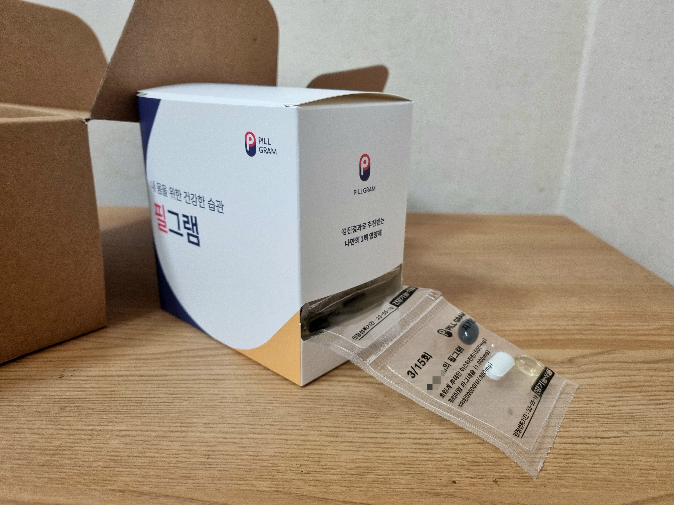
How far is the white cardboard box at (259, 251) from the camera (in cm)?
26.6
